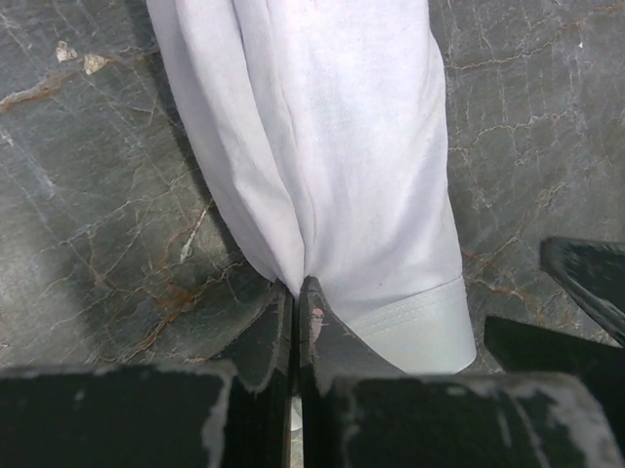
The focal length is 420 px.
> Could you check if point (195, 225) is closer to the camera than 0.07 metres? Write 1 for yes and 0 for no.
0
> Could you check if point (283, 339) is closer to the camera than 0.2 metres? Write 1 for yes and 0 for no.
1
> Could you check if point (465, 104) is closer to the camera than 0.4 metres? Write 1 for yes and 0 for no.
1
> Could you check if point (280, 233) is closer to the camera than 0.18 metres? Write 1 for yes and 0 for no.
1
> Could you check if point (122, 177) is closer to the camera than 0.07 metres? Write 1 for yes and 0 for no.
0
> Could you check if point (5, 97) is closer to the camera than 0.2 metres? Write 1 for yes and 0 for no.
1
